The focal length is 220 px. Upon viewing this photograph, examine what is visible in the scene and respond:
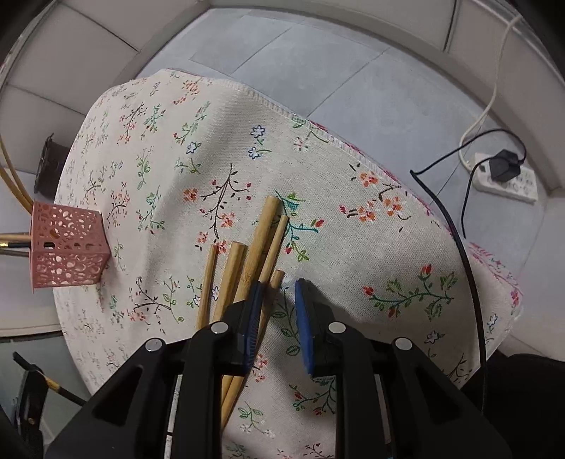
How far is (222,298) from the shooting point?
133 mm

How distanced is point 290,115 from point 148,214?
142 mm

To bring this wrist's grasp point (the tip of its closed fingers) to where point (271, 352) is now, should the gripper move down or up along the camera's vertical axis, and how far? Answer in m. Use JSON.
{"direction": "down", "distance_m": 0.040}

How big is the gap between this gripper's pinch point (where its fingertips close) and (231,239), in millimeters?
46

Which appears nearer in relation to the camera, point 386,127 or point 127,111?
point 127,111

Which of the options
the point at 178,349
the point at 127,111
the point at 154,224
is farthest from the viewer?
the point at 127,111

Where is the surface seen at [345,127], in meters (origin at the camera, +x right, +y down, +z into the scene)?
(0.131, -0.207, 0.379)

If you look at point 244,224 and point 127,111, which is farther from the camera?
point 127,111

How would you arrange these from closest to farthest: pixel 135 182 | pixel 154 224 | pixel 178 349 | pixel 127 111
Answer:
pixel 178 349 < pixel 154 224 < pixel 135 182 < pixel 127 111

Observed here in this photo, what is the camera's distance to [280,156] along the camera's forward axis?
0.130 metres

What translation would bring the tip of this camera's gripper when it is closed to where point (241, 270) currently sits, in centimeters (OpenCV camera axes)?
(-2.4, -1.3, 0.4)

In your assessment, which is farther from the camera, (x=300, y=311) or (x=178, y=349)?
(x=300, y=311)

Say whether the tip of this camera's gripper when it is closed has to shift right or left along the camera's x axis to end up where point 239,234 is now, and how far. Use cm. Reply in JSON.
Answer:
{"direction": "left", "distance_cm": 2.6}

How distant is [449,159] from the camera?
0.307 metres

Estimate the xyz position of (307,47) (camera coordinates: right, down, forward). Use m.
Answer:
(0.076, -0.495, 0.418)

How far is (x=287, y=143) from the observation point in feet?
0.422

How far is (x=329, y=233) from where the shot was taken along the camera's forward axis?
117 millimetres

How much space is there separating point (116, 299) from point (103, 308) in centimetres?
5.1

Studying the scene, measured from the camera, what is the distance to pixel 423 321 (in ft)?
0.311

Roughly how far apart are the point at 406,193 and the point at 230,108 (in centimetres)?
12.5

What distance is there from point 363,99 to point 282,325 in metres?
0.451

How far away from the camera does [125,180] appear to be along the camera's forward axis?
188 millimetres

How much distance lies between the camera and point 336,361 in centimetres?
6.6

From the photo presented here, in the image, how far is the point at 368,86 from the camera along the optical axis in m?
0.365

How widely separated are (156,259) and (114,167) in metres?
0.148

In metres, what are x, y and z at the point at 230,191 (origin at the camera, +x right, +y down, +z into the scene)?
(-0.032, -0.028, 0.141)

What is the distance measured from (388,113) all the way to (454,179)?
0.610 ft
